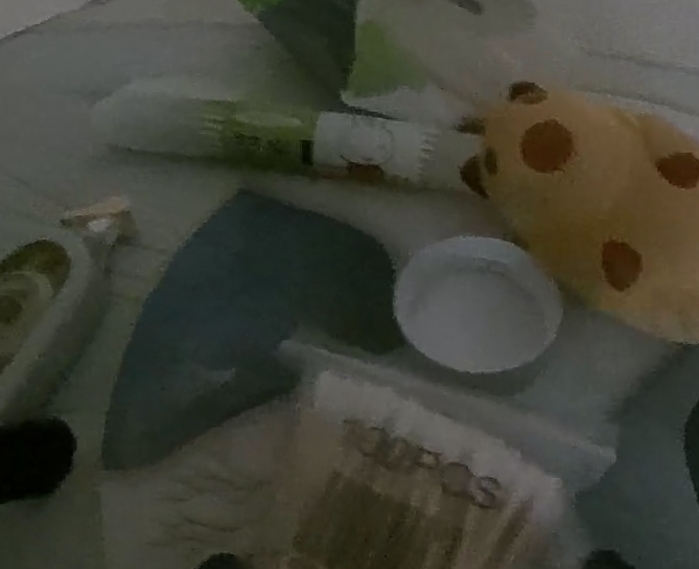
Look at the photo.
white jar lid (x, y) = (x=478, y=306)
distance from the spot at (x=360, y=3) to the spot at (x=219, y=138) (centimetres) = 5.7
